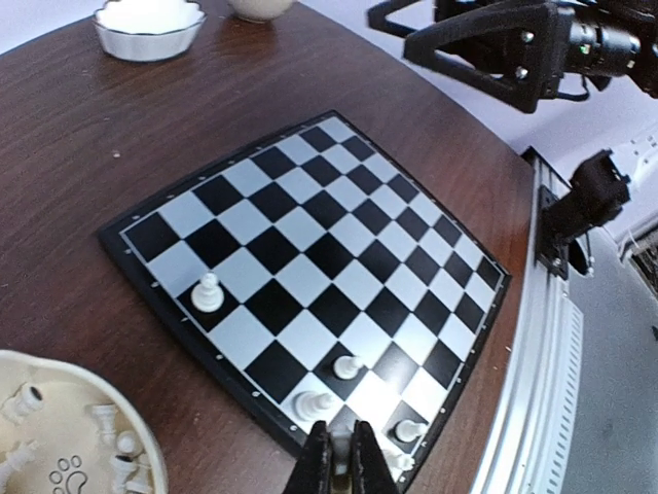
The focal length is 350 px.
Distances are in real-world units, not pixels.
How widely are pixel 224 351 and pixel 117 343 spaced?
2.91 inches

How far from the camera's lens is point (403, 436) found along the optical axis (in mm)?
213

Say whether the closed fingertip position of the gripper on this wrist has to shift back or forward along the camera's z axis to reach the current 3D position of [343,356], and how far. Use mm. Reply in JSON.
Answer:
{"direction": "forward", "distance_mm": 134}

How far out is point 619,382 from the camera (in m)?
0.381

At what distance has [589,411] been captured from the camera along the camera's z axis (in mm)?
326

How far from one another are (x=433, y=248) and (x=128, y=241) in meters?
0.260

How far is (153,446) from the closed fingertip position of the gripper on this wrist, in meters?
0.115

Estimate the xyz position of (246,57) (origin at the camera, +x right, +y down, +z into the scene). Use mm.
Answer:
(-121, -263, 393)

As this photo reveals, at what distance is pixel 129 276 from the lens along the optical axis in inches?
7.81

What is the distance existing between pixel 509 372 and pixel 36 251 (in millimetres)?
427

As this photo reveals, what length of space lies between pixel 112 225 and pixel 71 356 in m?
0.094

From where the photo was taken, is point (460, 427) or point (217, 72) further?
point (217, 72)

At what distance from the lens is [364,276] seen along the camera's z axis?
0.273 m

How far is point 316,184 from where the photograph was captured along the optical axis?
0.985 feet

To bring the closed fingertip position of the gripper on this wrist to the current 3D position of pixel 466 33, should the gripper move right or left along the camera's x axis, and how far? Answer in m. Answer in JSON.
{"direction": "right", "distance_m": 0.061}

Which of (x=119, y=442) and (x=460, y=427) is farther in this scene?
(x=460, y=427)

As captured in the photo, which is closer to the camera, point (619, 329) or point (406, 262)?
point (406, 262)

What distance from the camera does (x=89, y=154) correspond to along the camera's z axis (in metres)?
0.241

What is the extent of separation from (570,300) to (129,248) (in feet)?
1.690

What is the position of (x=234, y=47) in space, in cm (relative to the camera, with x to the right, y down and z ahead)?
(-14.0, -28.3, 39.6)

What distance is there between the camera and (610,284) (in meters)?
0.502

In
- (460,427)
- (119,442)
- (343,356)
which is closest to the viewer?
(119,442)

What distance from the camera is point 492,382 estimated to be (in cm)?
29.2

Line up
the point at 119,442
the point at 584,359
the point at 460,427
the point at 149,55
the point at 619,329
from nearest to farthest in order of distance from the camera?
1. the point at 119,442
2. the point at 460,427
3. the point at 149,55
4. the point at 584,359
5. the point at 619,329

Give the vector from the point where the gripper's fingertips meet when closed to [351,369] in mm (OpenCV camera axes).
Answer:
(7, 22, 129)

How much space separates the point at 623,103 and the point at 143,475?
2.691 feet

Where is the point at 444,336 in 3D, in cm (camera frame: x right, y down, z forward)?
(8.9, 6.6, 27.5)
